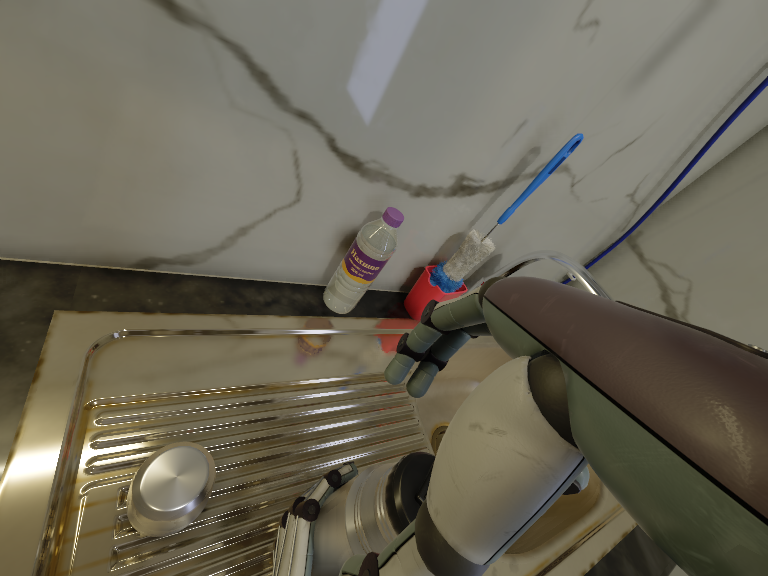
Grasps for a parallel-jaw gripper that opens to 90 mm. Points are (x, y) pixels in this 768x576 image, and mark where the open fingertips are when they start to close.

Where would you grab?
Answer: [[117, 487], [223, 488]]

